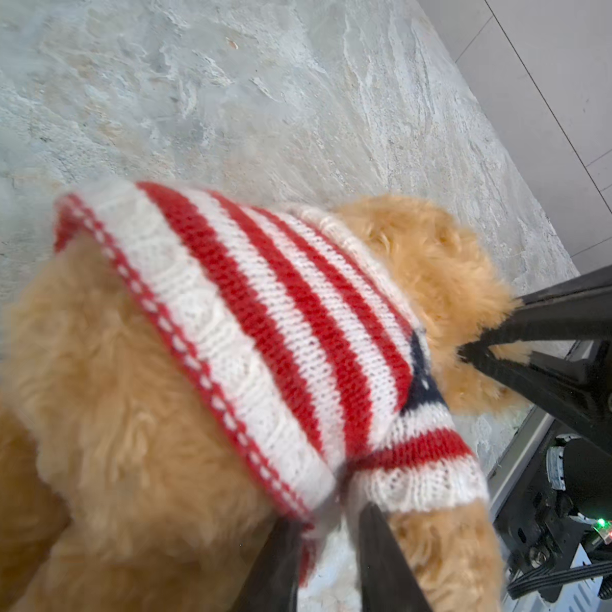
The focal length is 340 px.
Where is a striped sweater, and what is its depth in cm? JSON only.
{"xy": [279, 328], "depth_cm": 9.3}
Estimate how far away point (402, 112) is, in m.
0.38
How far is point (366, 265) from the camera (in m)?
0.11
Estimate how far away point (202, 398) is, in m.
0.07
